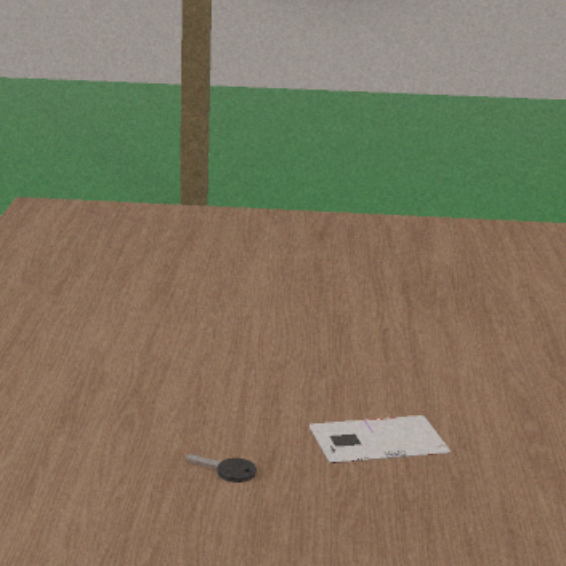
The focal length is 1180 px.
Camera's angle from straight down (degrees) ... 69°
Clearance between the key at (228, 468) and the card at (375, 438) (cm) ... 5.1 cm
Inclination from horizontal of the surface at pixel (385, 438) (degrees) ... 0°
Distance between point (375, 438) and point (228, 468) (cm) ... 11.4 cm
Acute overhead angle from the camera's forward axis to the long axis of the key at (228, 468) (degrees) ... 87°
